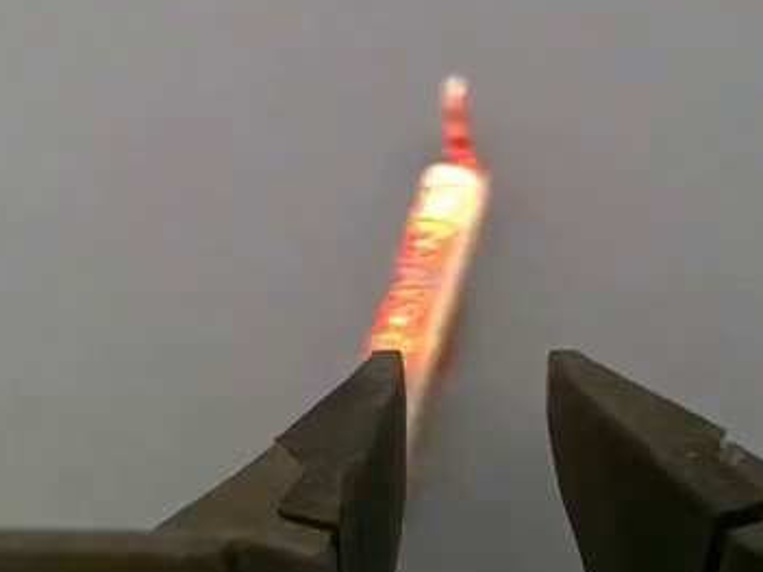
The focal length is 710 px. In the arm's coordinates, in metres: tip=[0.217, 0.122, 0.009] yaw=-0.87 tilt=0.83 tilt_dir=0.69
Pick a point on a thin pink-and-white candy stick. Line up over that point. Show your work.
Thin pink-and-white candy stick: pixel (431, 266)
Spot straight below the gripper: (467, 429)
Error right in the image ≈ -0.007 m
Error up in the image ≈ 0.028 m
Image right, in the arm's axes = (cos(yaw), sin(yaw)) = (cos(-0.87), sin(-0.87)) = (0.645, -0.764)
Image up, in the arm's axes = (-sin(yaw), cos(yaw)) = (0.764, 0.645)
Move = error right · image right + error up · image up = -0.007 · (0.645, -0.764) + 0.028 · (0.764, 0.645) = (0.017, 0.023) m
Target = tip + move = (0.217, 0.122) + (0.017, 0.023) = (0.234, 0.145) m
Distance to move = √(0.017² + 0.023²) = 0.029 m
Lined up before moving (within 0.02 m)? 0.029 ≥ 0.02, so no
